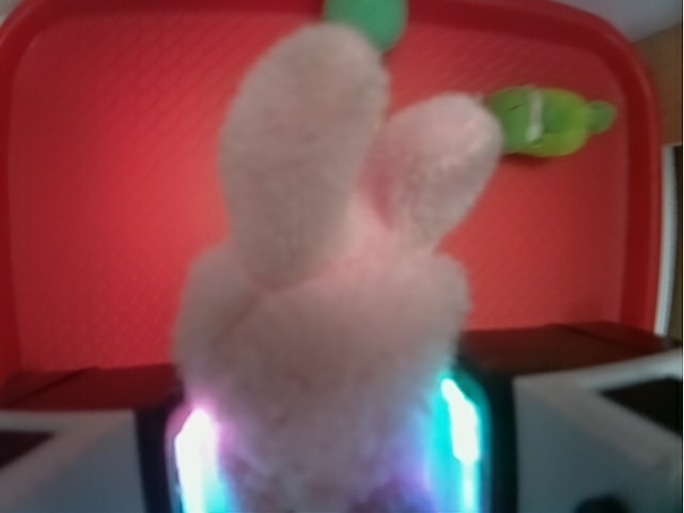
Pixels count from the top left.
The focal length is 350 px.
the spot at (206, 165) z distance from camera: 18.1 centimetres
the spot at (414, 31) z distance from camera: 18.5 centimetres
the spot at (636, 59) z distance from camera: 19.3 centimetres
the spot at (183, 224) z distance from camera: 18.4 centimetres
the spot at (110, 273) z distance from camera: 18.4 centimetres
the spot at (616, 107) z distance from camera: 20.5 centimetres
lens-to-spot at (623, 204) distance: 20.9 centimetres
